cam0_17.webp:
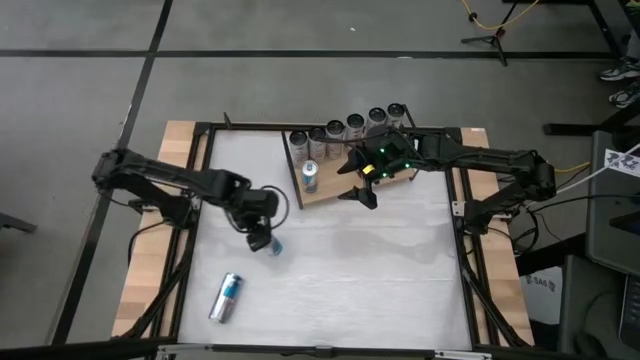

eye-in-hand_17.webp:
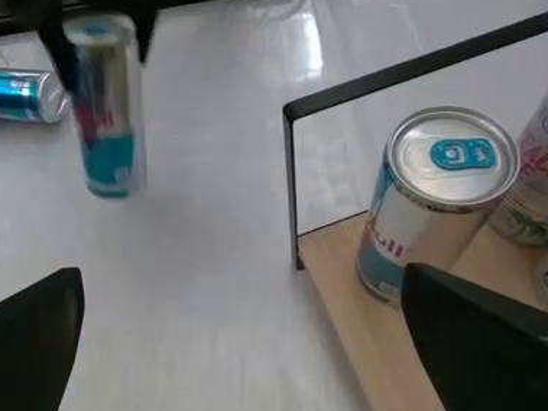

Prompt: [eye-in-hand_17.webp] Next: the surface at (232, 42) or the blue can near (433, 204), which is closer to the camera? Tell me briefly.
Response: Going with the blue can near (433, 204).

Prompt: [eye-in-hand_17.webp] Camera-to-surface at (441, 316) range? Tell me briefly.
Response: Close to 9.7 cm.

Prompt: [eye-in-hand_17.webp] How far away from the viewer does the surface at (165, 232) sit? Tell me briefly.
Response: 40.1 cm or so.

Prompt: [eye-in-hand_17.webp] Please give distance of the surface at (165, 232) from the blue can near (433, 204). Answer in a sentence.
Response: That's roughly 25.3 cm.

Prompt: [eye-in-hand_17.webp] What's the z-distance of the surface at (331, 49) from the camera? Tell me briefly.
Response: 49.7 cm from the camera.

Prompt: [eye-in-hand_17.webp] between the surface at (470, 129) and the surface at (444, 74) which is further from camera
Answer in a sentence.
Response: The farther one is the surface at (444, 74).

